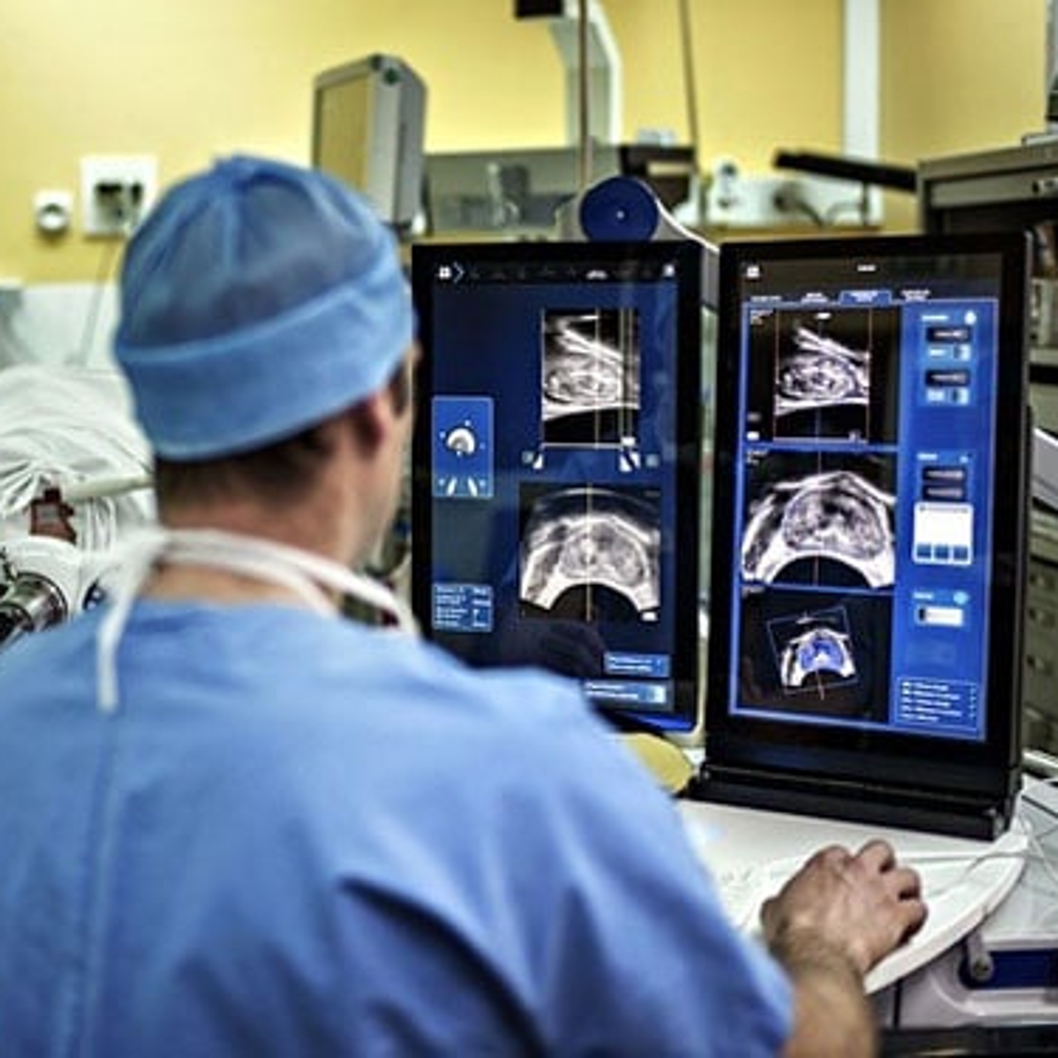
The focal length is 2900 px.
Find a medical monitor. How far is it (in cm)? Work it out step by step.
Pixel: (870, 529)
Endpoints: (864, 816), (876, 241)
Span in the image = sqrt((876 - 864)**2 + (816 - 241)**2) = 575 px
Actual span ~ 55.3 cm
Depth = focal length * actual span / span in the image = 2900 * 55.3 / 575 = 278.9 cm
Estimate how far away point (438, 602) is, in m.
2.97
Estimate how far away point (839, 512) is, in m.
2.80
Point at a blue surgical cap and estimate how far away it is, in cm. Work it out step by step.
Pixel: (258, 308)
Endpoints: (142, 427), (362, 201)
Span in the image = sqrt((362 - 142)**2 + (427 - 201)**2) = 315 px
Actual span ~ 22.8 cm
Depth = focal length * actual span / span in the image = 2900 * 22.8 / 315 = 209.9 cm
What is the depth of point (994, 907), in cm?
265.4
